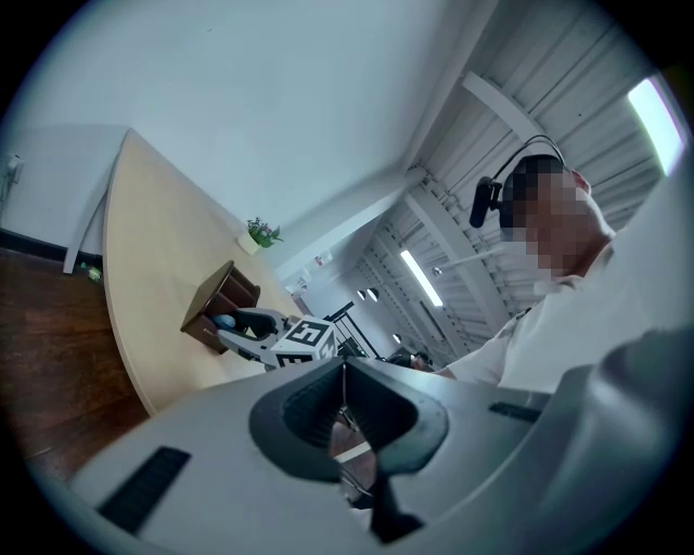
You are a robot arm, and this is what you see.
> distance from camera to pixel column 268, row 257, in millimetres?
1529
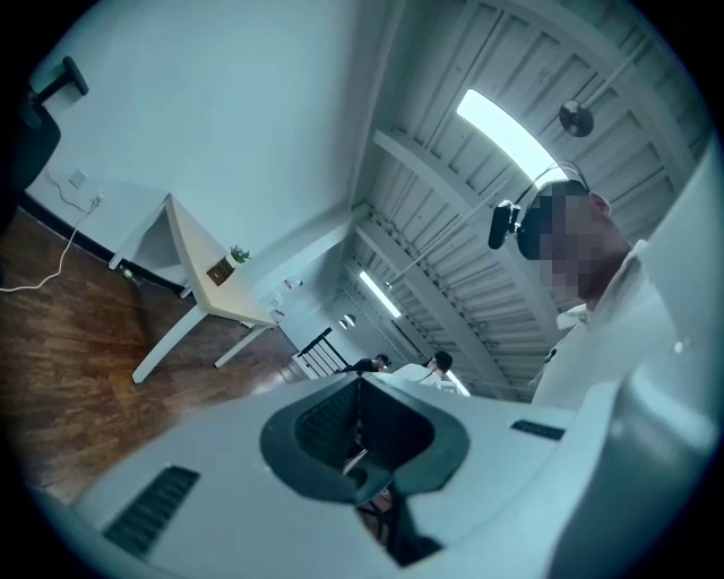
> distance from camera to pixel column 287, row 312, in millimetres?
4559
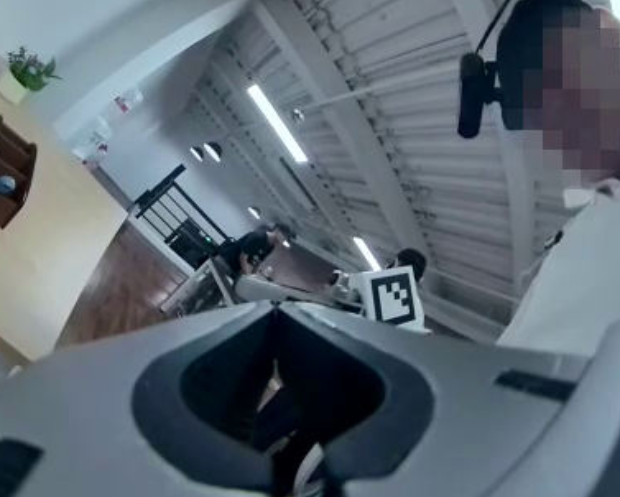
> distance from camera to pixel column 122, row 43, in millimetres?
907
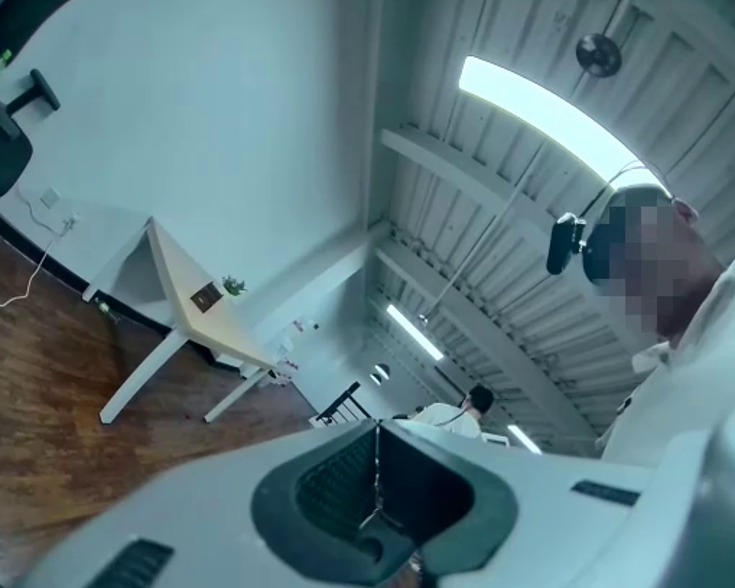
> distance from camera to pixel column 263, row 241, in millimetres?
1887
